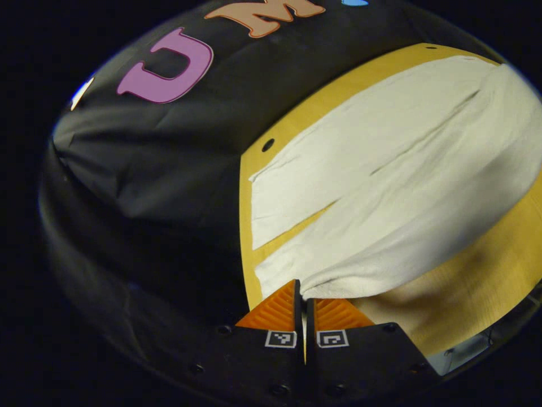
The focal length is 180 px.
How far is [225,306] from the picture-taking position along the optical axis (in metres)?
0.50

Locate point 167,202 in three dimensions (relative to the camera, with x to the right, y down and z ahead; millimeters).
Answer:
(-406, -7, 621)

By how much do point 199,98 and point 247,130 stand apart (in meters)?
0.23

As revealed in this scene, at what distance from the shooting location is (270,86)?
0.48 m

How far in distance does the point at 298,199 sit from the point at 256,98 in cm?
45.1

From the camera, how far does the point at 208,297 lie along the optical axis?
1.625 feet

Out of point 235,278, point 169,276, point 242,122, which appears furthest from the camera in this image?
point 235,278

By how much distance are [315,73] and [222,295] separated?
3.051 ft

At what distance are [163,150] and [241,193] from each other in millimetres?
345

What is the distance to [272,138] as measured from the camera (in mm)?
559

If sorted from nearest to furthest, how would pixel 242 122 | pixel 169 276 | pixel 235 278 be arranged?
pixel 169 276 < pixel 242 122 < pixel 235 278

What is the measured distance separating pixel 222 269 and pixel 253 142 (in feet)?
1.89

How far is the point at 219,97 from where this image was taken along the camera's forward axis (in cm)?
46.9

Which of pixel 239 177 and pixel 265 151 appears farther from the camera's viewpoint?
pixel 239 177

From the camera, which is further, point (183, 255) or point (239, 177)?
point (239, 177)

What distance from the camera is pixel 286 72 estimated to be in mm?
449

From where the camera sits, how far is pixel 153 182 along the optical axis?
567mm

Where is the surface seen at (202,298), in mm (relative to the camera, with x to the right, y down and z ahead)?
(-237, 335, 479)

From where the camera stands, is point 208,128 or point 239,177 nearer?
point 208,128

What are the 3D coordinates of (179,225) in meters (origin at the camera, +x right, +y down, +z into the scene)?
(-0.383, 0.096, 0.676)

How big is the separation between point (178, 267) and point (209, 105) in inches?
24.07

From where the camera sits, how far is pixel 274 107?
55.3 centimetres

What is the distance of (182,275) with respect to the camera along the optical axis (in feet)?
1.70
